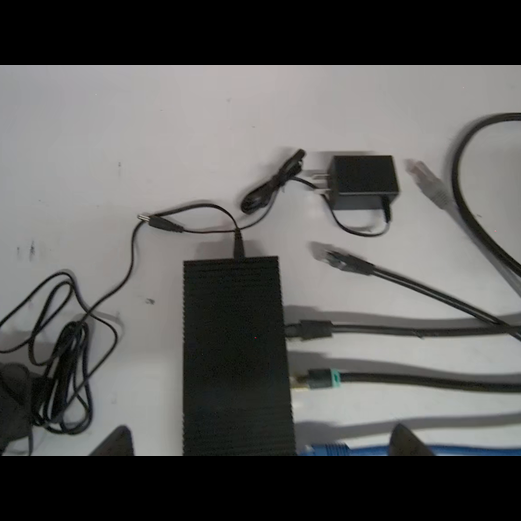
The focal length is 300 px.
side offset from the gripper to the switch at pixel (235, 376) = 1.3 cm left
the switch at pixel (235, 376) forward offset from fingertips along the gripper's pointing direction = 7.6 cm
